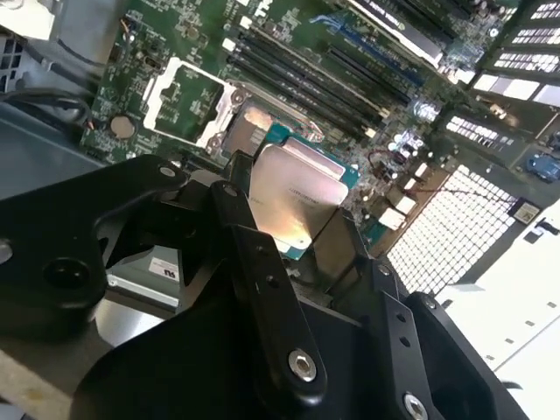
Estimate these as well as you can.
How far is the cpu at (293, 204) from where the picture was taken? 0.145 m.
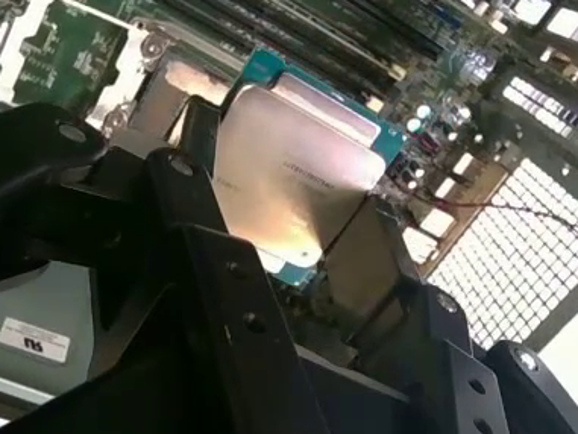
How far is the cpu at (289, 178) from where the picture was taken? 0.141 m.
